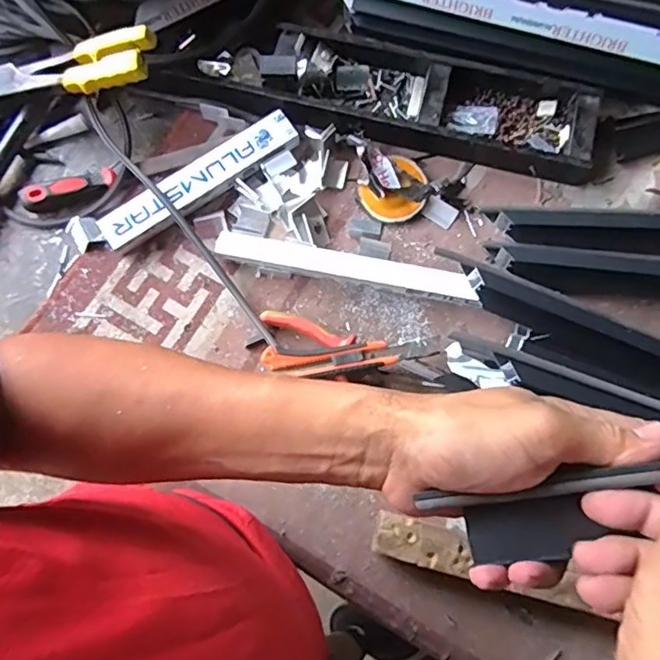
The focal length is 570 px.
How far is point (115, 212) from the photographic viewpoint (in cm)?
63.0

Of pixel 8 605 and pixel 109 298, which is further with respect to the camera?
pixel 109 298

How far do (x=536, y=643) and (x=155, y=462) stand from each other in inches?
17.19

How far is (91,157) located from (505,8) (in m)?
0.49

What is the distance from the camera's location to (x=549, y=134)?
2.174 feet

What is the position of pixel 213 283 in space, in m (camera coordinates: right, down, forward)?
(-0.129, -0.052, 0.640)

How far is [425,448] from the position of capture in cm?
26.1

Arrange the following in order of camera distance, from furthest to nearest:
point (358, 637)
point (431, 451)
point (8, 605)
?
point (358, 637), point (431, 451), point (8, 605)

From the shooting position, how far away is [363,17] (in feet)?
2.27

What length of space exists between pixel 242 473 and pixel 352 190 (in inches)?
17.09

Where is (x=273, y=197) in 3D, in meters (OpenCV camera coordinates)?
(-0.065, -0.154, 0.667)

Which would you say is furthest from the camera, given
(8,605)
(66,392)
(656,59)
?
(656,59)

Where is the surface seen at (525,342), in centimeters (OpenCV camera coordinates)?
(20.0, 1.2, 58.7)

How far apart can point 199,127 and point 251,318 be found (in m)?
0.25

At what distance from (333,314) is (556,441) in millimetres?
407

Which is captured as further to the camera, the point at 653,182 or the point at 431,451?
the point at 653,182

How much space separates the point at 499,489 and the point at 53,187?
591 mm

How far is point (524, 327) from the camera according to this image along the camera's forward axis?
1.994 feet

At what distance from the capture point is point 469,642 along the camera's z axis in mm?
554

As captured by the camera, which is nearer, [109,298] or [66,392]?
[66,392]

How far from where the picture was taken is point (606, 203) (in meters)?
0.65

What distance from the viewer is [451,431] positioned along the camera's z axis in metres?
0.26

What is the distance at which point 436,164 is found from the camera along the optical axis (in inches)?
26.72
